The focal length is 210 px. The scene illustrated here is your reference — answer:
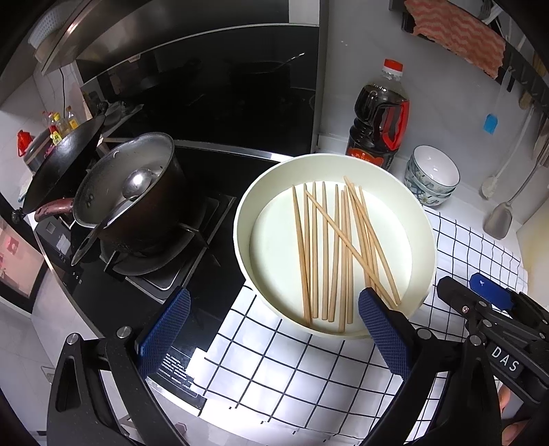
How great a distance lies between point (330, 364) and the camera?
23.2cm

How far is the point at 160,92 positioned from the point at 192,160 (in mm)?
219

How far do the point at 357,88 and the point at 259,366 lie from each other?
1.654 ft

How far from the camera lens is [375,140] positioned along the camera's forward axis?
1.023 ft

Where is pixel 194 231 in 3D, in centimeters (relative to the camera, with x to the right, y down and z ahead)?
(-11.7, 0.3, 29.1)

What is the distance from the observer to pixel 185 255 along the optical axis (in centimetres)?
32.2

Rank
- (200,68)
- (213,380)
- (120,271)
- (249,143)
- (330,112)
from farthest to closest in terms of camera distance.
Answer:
(249,143)
(330,112)
(200,68)
(120,271)
(213,380)

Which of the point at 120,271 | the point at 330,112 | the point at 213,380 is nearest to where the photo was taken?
the point at 213,380

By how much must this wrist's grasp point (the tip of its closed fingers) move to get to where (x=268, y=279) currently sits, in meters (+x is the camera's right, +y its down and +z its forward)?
(-0.008, 0.032, 0.150)

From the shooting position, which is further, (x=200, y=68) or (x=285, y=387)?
(x=200, y=68)

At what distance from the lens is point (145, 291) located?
0.955 feet

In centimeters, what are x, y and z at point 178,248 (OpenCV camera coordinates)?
(-14.0, 2.7, 28.4)

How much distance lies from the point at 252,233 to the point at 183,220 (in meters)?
0.108

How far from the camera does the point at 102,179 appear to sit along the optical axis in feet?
0.912

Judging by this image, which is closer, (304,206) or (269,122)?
(304,206)

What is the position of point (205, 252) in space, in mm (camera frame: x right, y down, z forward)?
(-113, 38, 332)

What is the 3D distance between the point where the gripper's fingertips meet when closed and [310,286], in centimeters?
15.7

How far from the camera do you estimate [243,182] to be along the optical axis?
0.418 meters

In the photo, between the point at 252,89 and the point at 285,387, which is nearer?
the point at 285,387

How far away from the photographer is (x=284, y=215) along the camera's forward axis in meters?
0.336

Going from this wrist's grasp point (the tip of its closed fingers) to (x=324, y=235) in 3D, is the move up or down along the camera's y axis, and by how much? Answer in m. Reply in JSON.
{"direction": "up", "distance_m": 0.025}

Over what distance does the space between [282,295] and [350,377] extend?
5.99 inches

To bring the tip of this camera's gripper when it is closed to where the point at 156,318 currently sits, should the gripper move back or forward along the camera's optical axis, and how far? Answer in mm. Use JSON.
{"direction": "back", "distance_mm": 56}

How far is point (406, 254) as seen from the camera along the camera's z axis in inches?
11.45

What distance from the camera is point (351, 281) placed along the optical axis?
0.894 ft

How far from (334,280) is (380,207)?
168 millimetres
